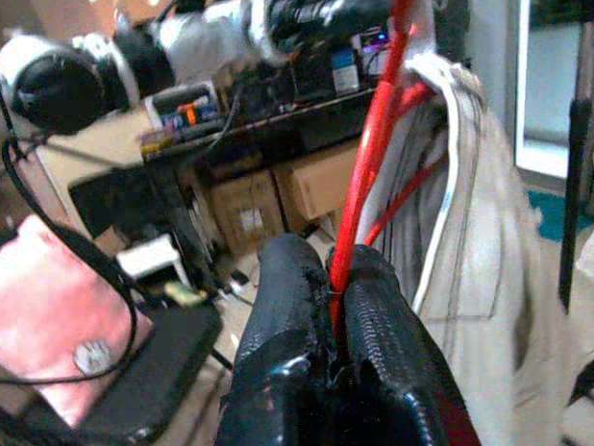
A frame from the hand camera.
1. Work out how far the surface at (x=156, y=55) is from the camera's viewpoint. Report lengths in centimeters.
approx. 33.0 cm
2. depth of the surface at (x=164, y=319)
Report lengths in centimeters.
approx. 93.5 cm
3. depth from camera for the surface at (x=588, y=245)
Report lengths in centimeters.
approx. 79.3 cm
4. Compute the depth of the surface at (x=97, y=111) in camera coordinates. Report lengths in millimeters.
approx. 314 mm
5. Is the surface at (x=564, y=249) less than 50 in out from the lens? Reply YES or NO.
YES
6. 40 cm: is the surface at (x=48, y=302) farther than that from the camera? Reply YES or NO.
YES
